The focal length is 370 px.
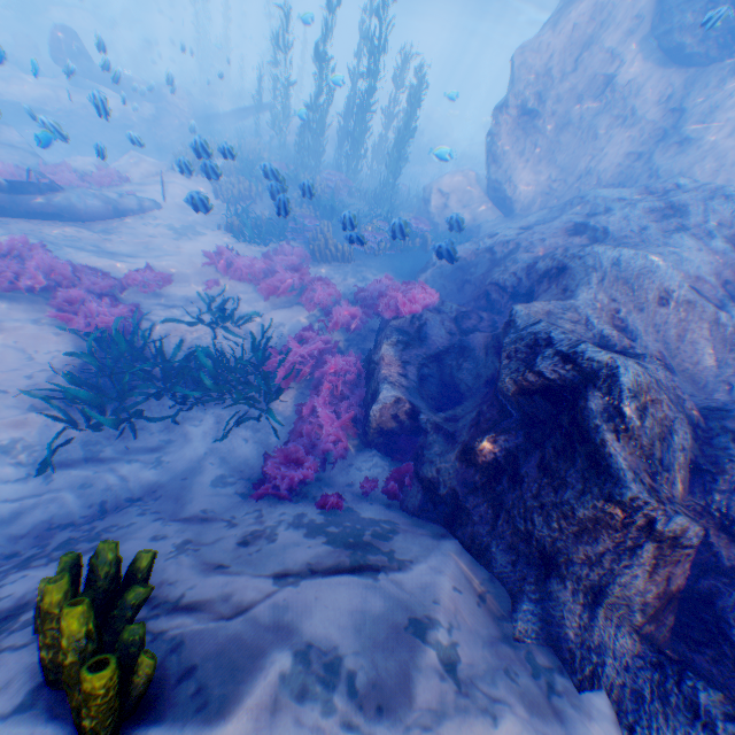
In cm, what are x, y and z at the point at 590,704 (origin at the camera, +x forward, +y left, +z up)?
(271, -164, -248)

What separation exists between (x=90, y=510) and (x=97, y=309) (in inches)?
177

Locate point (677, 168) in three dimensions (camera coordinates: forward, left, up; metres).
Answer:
(11.61, -9.78, 6.29)

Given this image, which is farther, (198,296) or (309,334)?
(198,296)

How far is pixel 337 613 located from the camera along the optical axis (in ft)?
8.77

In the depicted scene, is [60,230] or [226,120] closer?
[60,230]

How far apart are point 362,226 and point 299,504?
36.9ft

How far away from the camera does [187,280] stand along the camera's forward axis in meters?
10.2

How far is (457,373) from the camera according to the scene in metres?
7.19

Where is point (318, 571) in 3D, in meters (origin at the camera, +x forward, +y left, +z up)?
(3.31, 0.44, -1.84)

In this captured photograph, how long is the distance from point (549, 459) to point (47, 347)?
8767 millimetres

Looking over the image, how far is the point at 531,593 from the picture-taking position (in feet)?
11.4

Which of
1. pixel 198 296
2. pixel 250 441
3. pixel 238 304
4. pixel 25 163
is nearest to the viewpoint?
pixel 250 441

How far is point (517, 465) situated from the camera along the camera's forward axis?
4418 mm

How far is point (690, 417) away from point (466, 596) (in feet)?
11.7

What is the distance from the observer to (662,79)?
12.3 m

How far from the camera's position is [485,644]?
284 cm

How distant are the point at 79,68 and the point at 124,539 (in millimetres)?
25539

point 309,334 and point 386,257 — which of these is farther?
point 386,257

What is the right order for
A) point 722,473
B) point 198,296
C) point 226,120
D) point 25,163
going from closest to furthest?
point 722,473 → point 198,296 → point 25,163 → point 226,120

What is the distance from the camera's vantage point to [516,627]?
3232 millimetres

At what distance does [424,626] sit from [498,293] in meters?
7.49

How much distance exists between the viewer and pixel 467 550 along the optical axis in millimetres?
4207
